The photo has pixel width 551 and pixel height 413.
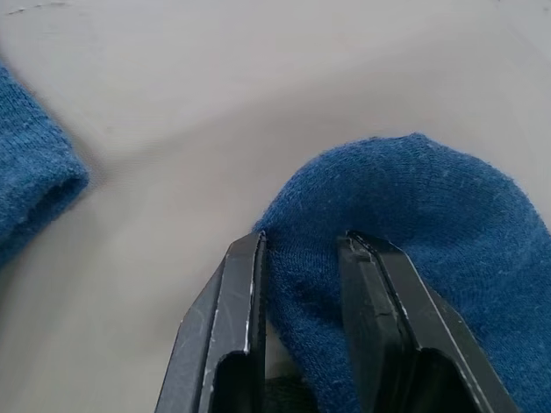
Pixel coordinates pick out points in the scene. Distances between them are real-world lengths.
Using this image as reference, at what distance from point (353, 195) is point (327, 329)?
0.037 m

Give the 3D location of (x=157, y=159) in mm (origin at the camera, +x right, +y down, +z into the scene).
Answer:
(-40, -16, 118)

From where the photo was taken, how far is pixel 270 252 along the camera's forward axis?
9.4 centimetres

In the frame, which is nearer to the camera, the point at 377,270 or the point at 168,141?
the point at 377,270

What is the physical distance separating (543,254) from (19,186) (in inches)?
5.86

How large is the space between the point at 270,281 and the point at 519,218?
2.94 inches

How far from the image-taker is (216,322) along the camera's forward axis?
0.063 m

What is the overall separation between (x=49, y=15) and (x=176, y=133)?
0.235ft

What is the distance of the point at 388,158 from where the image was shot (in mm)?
97

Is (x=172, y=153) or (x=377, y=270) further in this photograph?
(x=172, y=153)

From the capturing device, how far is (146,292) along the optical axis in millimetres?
102

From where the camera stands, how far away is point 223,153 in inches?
4.86

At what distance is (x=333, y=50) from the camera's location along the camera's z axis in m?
0.150

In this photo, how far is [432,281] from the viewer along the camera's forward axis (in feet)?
0.316

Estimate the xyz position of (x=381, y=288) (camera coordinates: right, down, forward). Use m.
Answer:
(0.021, 0.016, 0.070)

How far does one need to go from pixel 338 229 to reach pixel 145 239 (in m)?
0.059

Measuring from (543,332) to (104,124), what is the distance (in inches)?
5.85

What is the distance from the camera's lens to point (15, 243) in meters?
0.094

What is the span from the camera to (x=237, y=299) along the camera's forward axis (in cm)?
6.7

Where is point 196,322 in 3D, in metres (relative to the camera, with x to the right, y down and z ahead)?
(-0.015, 0.022, 0.064)
